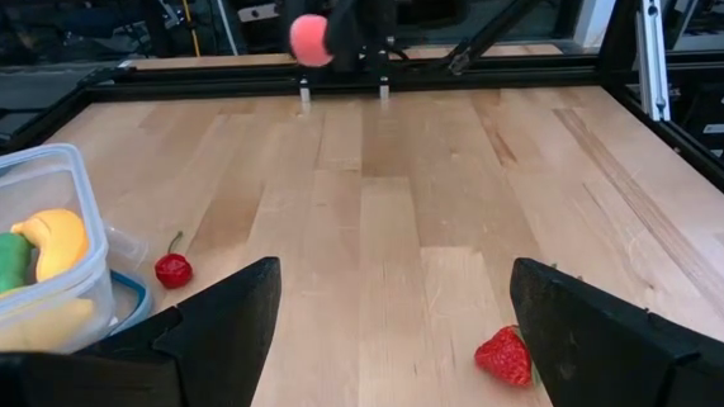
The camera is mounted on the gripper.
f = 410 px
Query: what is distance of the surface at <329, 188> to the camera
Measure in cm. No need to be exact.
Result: 39
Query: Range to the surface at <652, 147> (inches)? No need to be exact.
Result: 17
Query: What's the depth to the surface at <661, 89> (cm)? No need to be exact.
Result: 48
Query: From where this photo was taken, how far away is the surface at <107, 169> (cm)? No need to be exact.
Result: 43
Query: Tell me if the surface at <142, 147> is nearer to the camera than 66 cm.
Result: yes
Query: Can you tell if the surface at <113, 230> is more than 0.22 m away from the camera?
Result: yes
